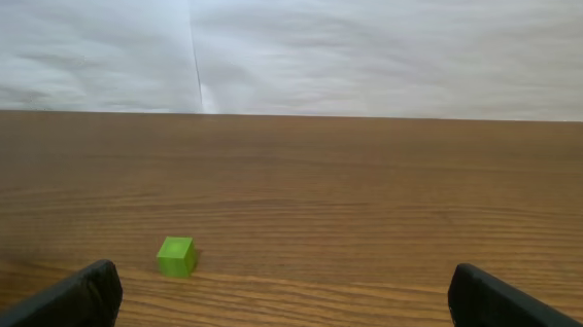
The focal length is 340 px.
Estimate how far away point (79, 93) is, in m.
0.658
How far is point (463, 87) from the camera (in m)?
0.569
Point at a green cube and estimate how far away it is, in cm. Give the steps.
Position in the image: (176, 255)
Opposite edges: (157, 257), (197, 257)
Size in pixels = 197 - 157 = 40 px
Real size ~ 3.7 cm
Distance = focal length * real size / size in pixels = 340 * 3.7 / 40 = 31.4 cm
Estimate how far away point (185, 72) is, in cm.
61.2
